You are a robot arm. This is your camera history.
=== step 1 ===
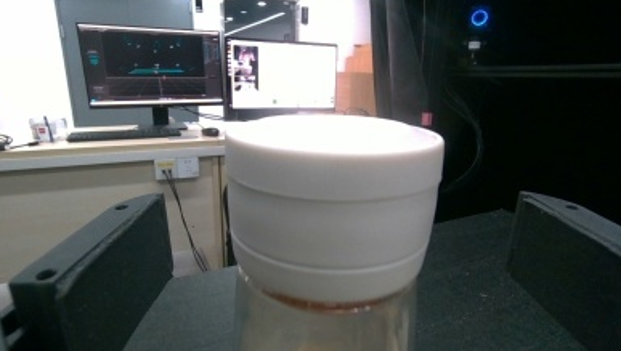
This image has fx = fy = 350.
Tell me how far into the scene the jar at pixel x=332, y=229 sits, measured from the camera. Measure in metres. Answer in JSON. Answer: {"estimate_m": 0.08}
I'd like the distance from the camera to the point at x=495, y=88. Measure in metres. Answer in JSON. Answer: {"estimate_m": 1.41}
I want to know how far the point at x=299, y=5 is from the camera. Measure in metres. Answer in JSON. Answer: {"estimate_m": 3.66}
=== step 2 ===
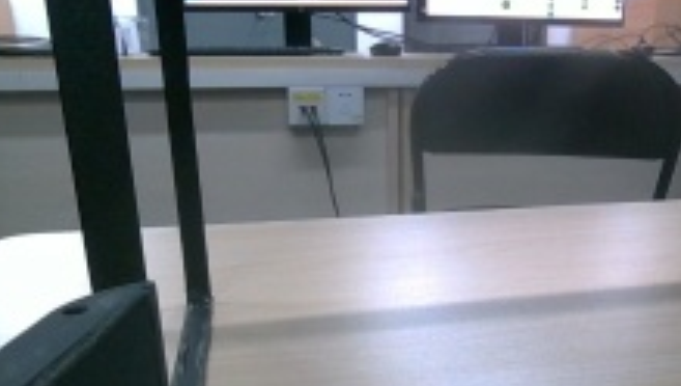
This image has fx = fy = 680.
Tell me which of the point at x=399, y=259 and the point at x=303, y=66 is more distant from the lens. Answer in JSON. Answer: {"estimate": "point at x=303, y=66"}
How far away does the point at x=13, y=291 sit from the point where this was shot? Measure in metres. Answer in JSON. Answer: {"estimate_m": 0.44}
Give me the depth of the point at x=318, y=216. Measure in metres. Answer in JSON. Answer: {"estimate_m": 1.63}
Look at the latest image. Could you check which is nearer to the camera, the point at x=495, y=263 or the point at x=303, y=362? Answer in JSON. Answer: {"estimate": "point at x=303, y=362"}
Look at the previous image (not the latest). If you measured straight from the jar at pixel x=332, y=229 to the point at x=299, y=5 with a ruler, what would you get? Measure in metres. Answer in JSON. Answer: {"estimate_m": 4.00}
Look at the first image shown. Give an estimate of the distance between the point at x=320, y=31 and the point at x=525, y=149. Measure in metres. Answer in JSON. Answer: {"estimate_m": 3.03}
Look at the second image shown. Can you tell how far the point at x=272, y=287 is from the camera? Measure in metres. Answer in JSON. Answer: {"estimate_m": 0.41}
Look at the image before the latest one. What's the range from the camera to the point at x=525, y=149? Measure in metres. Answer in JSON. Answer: {"estimate_m": 1.34}
